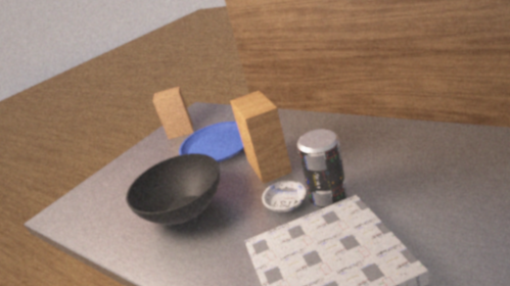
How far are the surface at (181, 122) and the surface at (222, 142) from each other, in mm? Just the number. 144
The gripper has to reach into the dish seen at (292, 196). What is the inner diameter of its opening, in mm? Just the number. 72
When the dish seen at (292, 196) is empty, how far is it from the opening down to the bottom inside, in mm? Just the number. 14
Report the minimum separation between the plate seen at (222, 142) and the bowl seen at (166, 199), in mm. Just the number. 54
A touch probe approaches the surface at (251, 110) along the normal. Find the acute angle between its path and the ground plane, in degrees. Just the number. 89
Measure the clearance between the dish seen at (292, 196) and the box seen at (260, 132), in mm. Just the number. 33
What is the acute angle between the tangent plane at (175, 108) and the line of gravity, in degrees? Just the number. 0
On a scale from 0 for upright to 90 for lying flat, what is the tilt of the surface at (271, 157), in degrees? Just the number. 0
